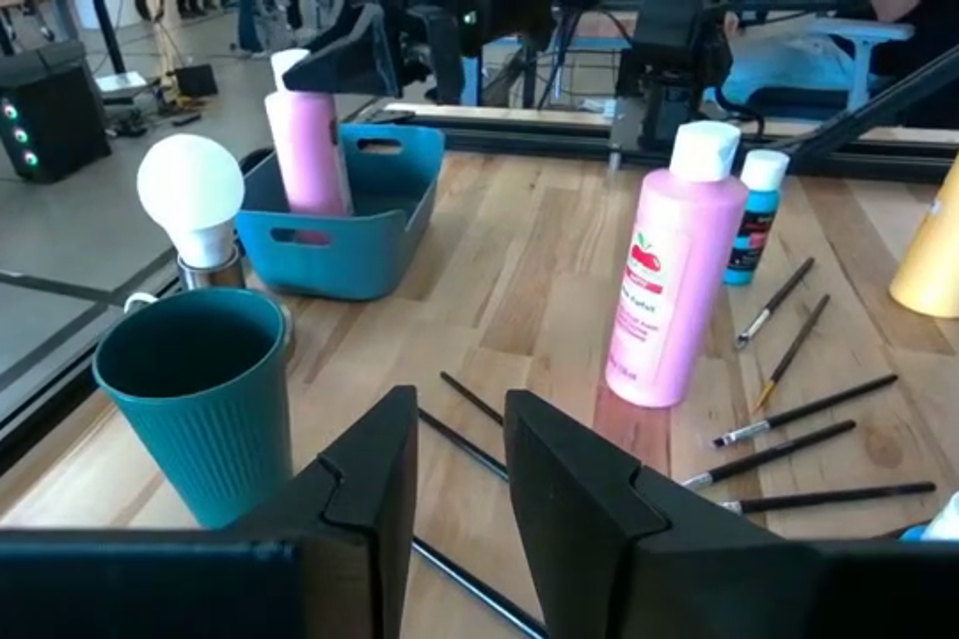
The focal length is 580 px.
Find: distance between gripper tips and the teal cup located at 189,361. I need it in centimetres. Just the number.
22.0
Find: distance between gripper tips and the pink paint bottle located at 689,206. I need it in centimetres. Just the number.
21.5
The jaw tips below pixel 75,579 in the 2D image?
no
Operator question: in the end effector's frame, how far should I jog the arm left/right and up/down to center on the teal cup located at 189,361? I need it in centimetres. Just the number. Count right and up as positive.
[-12.4, -6.2]
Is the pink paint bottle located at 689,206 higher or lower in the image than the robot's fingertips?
higher
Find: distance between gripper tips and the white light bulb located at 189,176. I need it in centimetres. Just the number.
26.5
